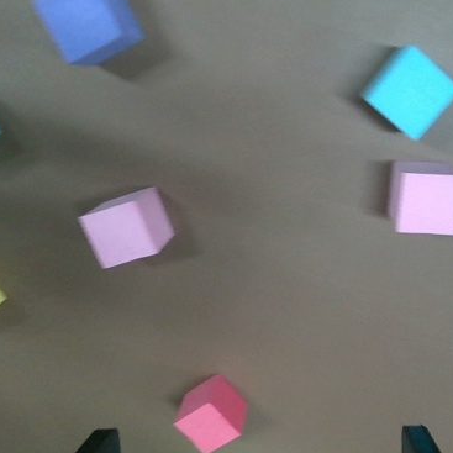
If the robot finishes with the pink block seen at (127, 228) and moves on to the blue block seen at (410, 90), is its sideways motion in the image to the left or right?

right

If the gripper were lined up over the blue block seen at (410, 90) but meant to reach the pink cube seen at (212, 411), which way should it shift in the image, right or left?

left

